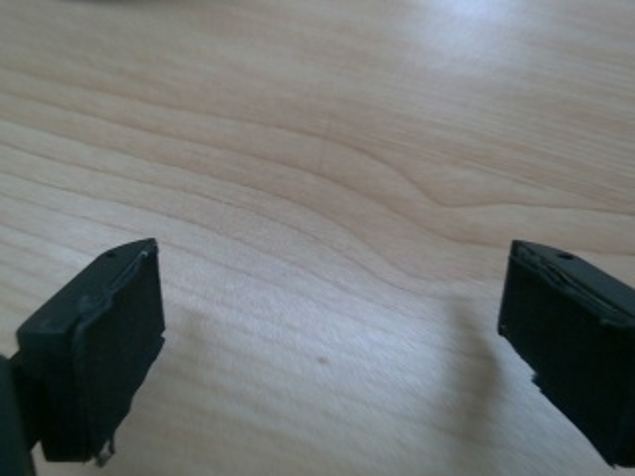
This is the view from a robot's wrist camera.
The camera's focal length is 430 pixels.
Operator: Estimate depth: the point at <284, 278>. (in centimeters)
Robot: 11.6 cm
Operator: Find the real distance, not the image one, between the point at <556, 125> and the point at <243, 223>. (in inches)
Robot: 4.1 in
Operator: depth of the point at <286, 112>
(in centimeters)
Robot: 14.2 cm
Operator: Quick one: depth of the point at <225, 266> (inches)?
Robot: 4.6 in
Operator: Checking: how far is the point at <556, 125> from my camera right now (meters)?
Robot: 0.142 m
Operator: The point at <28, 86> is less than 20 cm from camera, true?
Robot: yes
